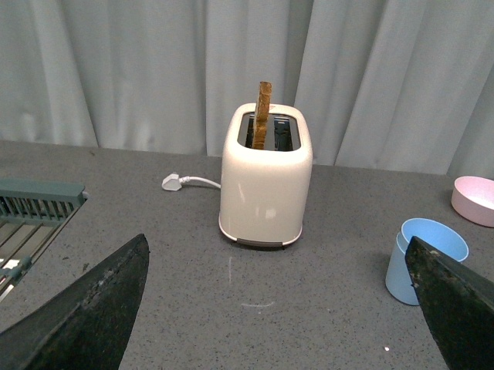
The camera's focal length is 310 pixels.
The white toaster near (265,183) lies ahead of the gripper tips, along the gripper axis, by 28.4 cm.
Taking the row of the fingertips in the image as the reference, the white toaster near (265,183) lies above it.
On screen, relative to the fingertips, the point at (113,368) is lower.
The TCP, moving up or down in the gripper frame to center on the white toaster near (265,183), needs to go 13.3 cm down.
